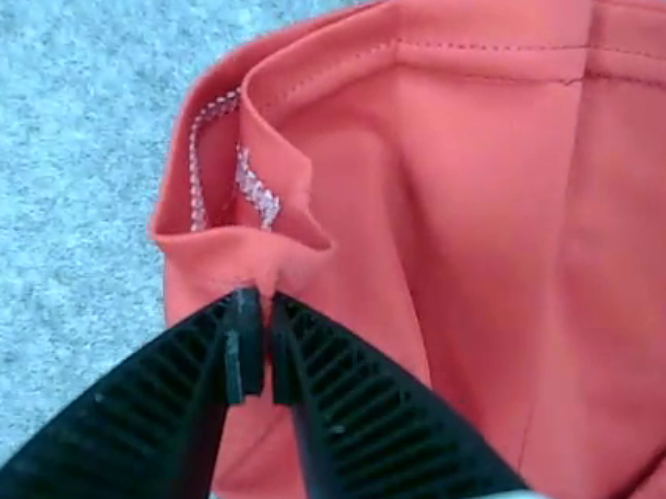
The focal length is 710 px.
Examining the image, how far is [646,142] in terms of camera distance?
0.170m

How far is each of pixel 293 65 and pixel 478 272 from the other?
0.220 feet

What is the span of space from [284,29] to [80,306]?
0.297 feet

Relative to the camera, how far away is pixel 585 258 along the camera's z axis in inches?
6.92

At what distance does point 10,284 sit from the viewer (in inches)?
7.18

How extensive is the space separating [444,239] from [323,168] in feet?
0.113

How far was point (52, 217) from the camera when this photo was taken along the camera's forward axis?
17.7 centimetres

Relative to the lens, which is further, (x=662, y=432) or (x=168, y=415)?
(x=662, y=432)

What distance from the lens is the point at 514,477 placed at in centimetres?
8.8

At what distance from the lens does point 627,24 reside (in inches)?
6.30

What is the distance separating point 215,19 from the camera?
6.55 inches

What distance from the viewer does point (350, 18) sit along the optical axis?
0.153 metres

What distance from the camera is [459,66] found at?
162 millimetres

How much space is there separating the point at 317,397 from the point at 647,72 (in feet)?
0.373

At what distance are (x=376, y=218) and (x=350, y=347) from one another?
60 mm

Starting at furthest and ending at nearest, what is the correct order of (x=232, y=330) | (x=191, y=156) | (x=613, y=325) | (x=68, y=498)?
(x=613, y=325), (x=191, y=156), (x=232, y=330), (x=68, y=498)

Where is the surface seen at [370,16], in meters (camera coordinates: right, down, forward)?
(0.008, -0.051, 0.155)

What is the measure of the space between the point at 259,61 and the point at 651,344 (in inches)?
4.63

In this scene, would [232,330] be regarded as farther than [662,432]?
No

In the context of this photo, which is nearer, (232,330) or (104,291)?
(232,330)

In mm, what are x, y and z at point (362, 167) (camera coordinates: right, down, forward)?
(7, -19, 167)

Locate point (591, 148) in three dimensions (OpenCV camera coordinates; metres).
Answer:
(0.060, -0.024, 0.169)

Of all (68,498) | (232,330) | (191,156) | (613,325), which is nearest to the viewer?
(68,498)
